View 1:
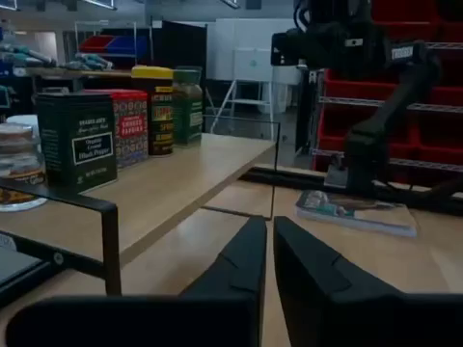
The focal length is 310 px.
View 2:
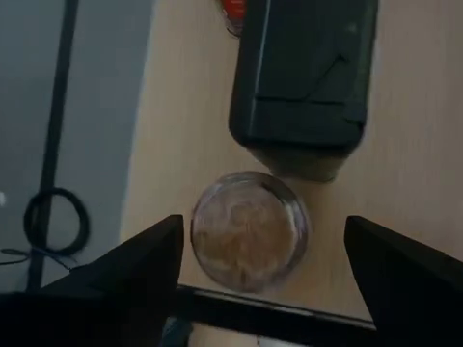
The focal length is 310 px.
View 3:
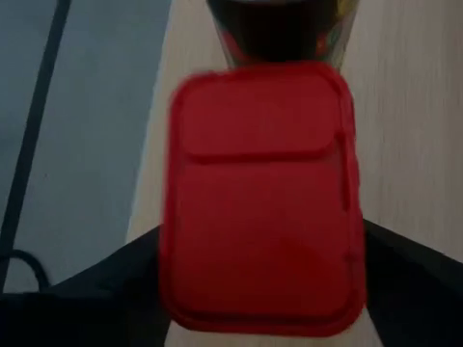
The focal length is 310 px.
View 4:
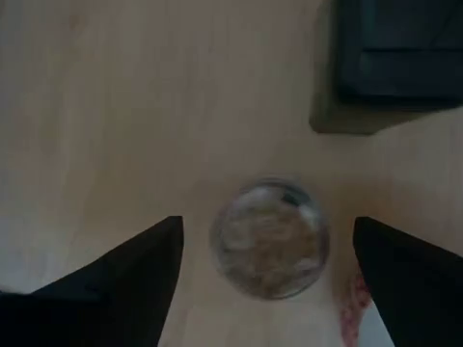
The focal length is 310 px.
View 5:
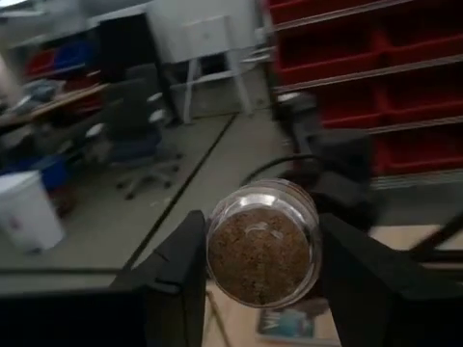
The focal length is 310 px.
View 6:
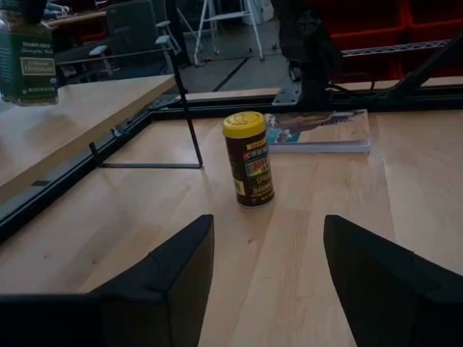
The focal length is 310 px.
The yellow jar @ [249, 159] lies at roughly thirty-six centimetres from the camera.
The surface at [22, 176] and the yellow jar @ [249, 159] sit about twenty-one centimetres from each other.
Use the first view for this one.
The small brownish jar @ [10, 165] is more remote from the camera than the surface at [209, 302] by twenty centimetres.
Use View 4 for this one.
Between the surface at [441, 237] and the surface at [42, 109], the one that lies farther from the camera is the surface at [42, 109].
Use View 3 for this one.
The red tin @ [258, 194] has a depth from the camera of six centimetres.
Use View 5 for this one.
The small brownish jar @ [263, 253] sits nine centimetres from the camera.
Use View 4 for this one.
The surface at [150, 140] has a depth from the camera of sixteen centimetres.
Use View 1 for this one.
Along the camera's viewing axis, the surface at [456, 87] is one hundred sixty-nine centimetres out.
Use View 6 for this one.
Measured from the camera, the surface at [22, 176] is twenty-four centimetres away.
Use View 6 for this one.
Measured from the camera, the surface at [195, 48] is four hundred eighty-seven centimetres away.
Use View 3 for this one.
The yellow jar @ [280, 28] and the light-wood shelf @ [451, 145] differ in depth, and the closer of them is the yellow jar.
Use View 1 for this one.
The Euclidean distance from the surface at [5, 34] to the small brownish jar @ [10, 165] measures six hundred five centimetres.
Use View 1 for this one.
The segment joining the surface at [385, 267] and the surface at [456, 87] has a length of one hundred seventy-three centimetres.
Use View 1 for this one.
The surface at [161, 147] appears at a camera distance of forty centimetres.
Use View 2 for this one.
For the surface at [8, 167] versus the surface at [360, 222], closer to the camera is the surface at [360, 222].
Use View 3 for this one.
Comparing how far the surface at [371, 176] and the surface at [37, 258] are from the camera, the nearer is the surface at [371, 176].
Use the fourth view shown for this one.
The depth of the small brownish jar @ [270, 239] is fifteen centimetres.
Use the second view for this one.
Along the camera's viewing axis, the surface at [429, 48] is thirteen centimetres out.
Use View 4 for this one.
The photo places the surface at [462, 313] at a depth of six centimetres.
